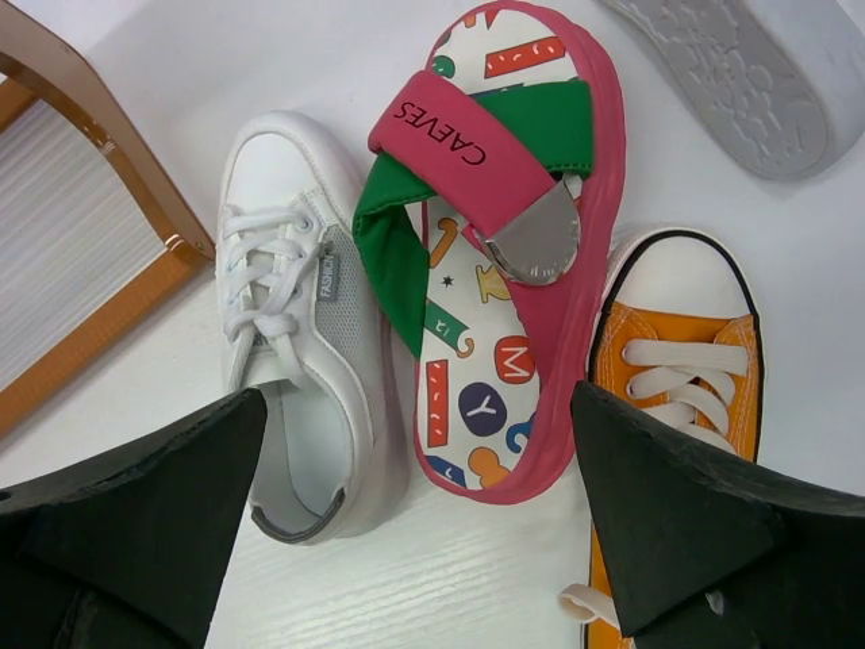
Which would be the incorrect pick if the instruction was 'take the one on the right in this view', the white sneaker located at x=291, y=325 or the pink shoe located at x=507, y=271? Format: JSON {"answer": "the white sneaker"}
If the goal is to get the white sneaker located at x=291, y=325 nearer the photo's vertical midline, should I tap its left or right side? Format: JSON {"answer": "left"}
Suppose a pointer is wrongly resting on the orange sneaker located at x=669, y=392 instead of the pink shoe located at x=507, y=271. To fix it, should it slide right or left in the picture? Format: JSON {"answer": "left"}
